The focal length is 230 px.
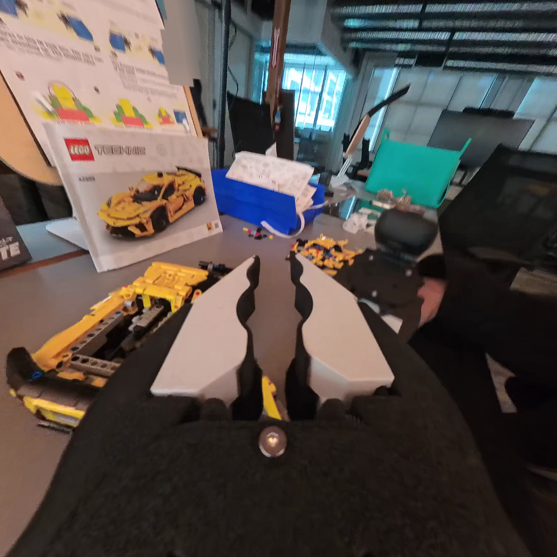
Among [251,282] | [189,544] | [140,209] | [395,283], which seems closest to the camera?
[189,544]

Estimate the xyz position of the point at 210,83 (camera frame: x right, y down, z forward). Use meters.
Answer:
(-1.223, -3.482, 4.183)

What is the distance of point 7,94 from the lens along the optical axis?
10.94 inches

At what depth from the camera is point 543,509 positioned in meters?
0.225

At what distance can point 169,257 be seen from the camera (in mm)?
422

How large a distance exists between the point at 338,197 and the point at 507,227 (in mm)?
697

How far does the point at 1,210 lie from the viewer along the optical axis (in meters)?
0.308

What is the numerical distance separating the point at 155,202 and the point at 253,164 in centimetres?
37.9

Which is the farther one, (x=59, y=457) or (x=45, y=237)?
(x=45, y=237)

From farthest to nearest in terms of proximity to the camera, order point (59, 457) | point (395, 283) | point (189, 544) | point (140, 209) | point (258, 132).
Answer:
point (258, 132) → point (140, 209) → point (395, 283) → point (59, 457) → point (189, 544)

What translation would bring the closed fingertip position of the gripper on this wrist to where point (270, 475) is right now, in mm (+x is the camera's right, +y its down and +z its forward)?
(-2, 52, -108)

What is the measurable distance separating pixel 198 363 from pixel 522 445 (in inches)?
15.29

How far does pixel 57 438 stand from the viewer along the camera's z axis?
178 millimetres

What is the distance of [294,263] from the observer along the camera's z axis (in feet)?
0.422

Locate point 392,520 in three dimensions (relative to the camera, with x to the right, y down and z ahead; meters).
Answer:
(0.019, 0.041, 0.040)

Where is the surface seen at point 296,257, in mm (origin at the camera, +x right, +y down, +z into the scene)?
(9, -11, 126)

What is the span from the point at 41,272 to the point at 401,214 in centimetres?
46.6

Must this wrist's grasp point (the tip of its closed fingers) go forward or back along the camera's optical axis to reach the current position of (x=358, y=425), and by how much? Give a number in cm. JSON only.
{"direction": "back", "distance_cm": 10.0}

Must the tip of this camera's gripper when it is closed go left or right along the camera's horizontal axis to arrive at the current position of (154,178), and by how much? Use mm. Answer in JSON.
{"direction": "left", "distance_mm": 210}

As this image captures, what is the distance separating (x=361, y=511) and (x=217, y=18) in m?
5.861

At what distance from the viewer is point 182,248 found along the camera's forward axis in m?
0.457

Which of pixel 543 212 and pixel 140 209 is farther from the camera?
pixel 543 212

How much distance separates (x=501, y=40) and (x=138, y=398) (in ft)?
21.688

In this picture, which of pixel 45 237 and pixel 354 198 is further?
pixel 354 198

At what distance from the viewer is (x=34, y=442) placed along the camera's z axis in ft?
0.571

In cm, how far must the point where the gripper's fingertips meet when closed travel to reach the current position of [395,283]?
15.3

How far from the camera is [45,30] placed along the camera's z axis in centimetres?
30.3
